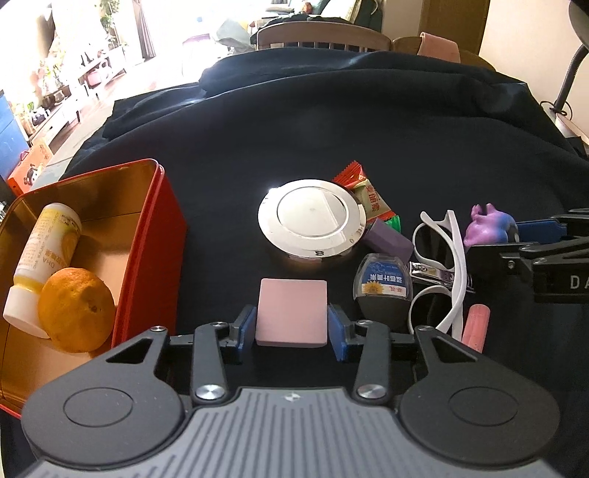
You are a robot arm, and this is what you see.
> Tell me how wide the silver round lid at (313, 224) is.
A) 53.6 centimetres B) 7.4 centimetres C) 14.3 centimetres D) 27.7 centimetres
B)
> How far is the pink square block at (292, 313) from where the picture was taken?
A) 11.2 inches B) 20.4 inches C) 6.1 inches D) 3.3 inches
C)
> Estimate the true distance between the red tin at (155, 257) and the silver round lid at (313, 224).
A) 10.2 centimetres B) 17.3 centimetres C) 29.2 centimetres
A)
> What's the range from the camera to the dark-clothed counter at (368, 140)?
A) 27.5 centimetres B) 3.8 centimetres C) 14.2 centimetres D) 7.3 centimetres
A)
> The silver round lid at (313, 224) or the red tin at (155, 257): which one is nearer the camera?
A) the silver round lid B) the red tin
B)
